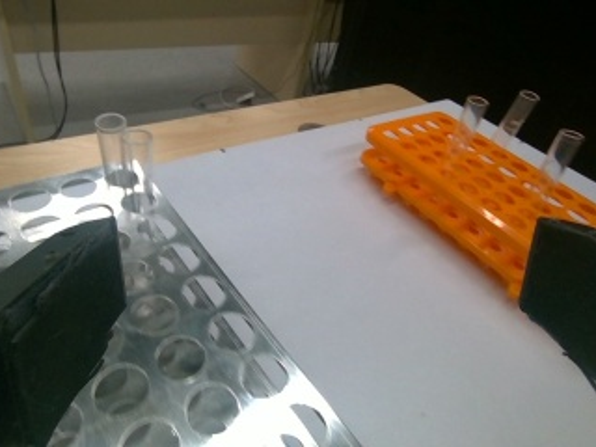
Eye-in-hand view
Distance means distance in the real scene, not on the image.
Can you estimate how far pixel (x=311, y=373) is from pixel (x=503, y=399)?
They're about 12.3 centimetres apart.
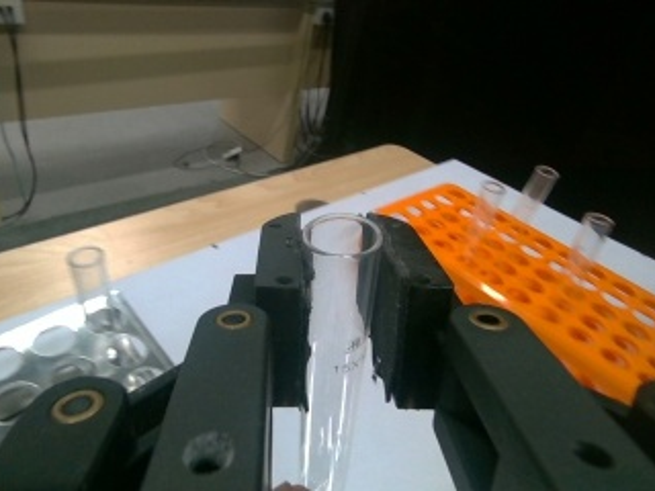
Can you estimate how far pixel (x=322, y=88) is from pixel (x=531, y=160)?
They're about 99.8 centimetres apart.
